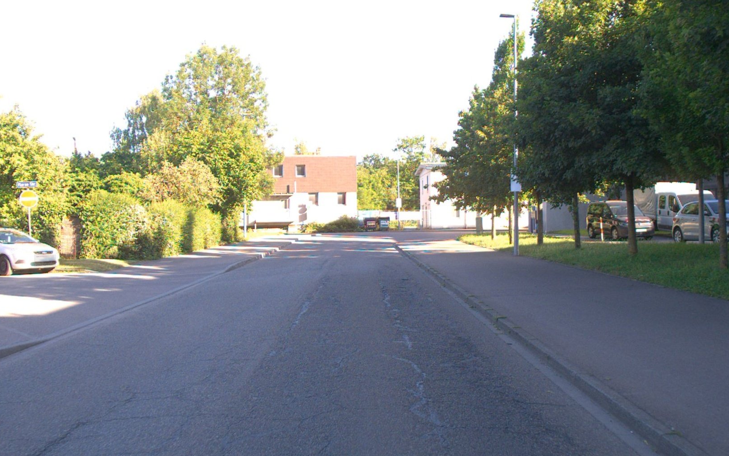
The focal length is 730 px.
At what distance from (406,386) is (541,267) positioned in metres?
14.0

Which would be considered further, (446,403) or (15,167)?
(15,167)

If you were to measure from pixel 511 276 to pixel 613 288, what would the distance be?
3828mm

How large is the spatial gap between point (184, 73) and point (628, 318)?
154ft

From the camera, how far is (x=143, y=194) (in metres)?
32.1

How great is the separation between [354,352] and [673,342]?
3812 mm

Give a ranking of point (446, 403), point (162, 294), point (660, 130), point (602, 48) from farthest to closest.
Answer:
point (602, 48) → point (162, 294) → point (660, 130) → point (446, 403)

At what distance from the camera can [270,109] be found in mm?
55789

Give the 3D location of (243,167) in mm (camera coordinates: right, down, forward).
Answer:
(-7259, -3428, 43584)

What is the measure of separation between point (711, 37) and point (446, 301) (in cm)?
662

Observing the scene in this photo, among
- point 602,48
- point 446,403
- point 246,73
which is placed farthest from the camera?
point 246,73

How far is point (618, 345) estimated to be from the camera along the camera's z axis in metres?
8.38

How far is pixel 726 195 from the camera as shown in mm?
14766

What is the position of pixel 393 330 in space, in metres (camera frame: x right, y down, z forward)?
(0.42, 1.41, 10.50)

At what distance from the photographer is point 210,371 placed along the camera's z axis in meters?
7.73

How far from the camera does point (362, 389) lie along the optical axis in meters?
6.81

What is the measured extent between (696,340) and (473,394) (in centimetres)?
343

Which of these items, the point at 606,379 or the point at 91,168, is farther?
the point at 91,168

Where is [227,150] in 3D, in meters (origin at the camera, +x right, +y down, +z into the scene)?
(-8.34, -4.48, 44.14)

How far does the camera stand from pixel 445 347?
898cm

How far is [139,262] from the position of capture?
90.6 feet

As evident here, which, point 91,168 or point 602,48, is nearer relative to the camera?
point 602,48

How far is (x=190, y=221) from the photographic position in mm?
33142
